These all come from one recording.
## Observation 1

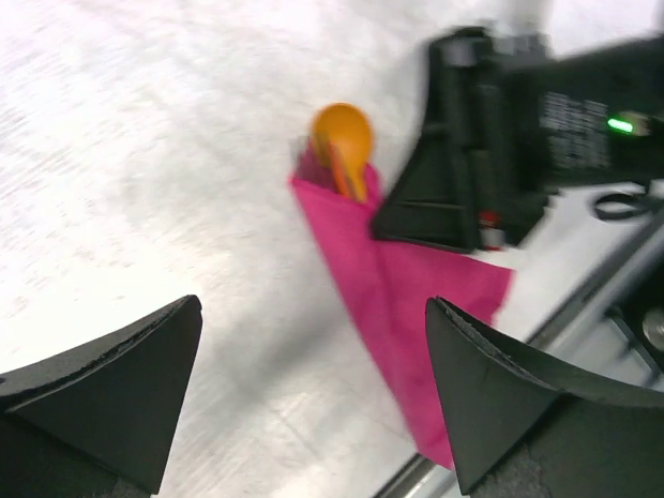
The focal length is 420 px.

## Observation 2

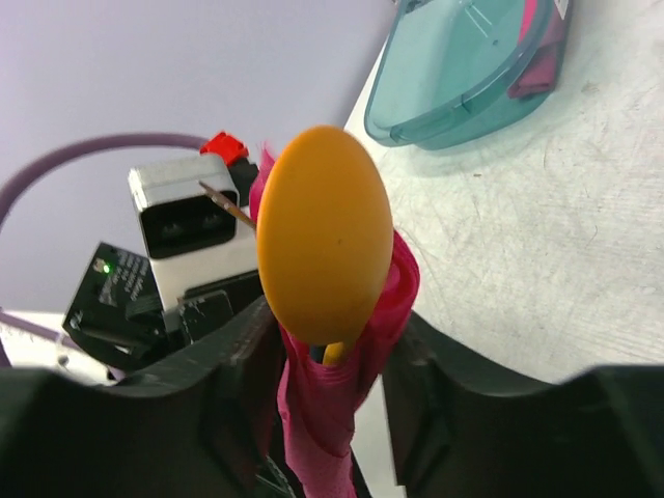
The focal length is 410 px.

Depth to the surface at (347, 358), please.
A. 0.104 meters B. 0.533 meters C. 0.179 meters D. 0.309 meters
A
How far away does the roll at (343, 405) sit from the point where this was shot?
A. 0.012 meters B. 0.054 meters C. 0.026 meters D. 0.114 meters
D
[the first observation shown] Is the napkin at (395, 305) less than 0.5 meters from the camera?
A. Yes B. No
A
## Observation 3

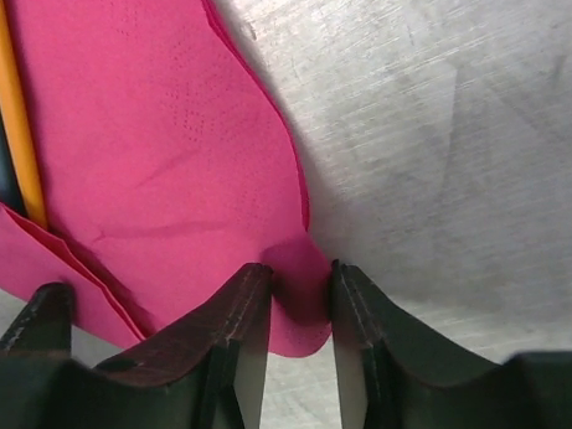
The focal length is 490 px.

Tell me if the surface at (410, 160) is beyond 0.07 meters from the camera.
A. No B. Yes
B
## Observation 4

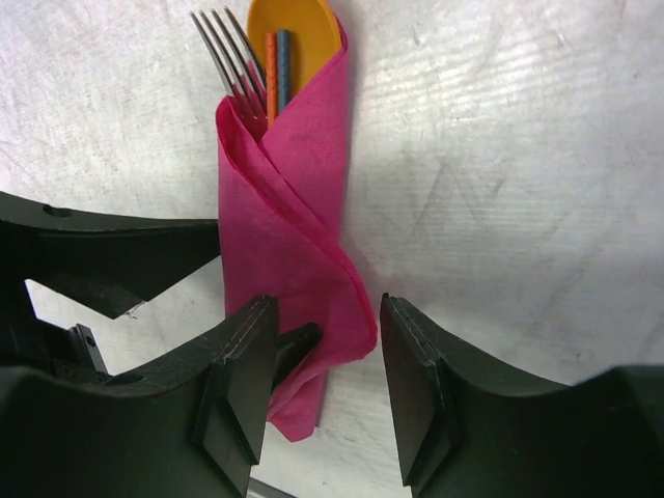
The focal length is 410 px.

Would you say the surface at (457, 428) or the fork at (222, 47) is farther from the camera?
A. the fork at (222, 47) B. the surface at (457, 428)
A
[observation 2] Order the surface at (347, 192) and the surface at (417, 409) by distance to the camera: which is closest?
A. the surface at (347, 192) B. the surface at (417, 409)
A
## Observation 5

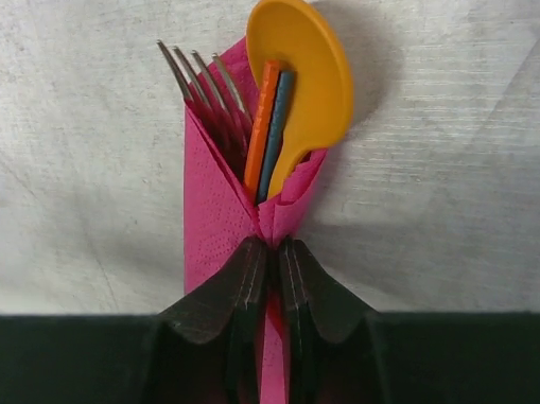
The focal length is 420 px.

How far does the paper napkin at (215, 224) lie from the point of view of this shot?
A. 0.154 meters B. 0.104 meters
A
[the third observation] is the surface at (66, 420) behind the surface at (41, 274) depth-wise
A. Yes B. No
B
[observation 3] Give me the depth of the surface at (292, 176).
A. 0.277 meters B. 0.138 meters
B
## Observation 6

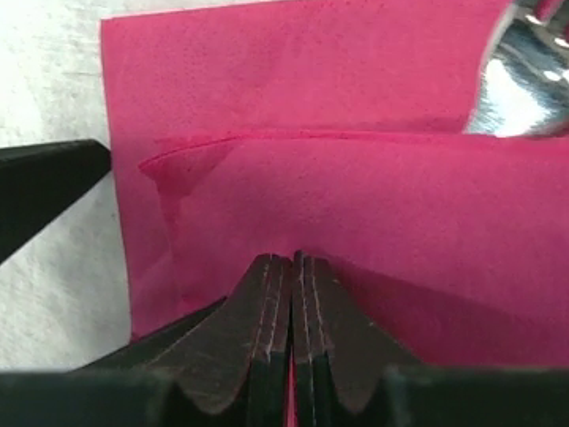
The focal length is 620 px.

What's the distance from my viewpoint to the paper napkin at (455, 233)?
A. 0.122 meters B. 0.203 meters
A
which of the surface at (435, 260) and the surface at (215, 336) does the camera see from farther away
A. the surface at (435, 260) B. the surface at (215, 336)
A
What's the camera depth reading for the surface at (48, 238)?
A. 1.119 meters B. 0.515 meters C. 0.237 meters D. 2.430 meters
C
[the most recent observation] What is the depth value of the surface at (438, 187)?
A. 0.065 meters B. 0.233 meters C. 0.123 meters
C
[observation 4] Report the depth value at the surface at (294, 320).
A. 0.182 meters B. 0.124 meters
A
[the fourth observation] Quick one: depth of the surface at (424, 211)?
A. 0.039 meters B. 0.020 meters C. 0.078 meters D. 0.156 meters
D
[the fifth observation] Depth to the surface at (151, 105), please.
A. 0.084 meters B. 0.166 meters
B
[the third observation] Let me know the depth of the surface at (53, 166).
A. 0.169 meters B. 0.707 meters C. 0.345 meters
A
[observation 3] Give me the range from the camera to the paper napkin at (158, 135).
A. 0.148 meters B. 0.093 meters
A
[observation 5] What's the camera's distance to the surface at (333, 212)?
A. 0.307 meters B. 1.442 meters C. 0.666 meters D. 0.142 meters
D
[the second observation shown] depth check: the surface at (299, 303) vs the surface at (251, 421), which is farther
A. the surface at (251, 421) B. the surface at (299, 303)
A
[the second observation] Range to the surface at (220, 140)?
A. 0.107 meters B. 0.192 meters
B
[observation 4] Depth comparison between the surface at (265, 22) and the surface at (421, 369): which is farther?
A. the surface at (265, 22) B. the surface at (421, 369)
A
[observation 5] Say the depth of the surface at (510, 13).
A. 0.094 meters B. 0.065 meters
A
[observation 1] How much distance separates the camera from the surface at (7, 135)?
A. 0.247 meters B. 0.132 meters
A
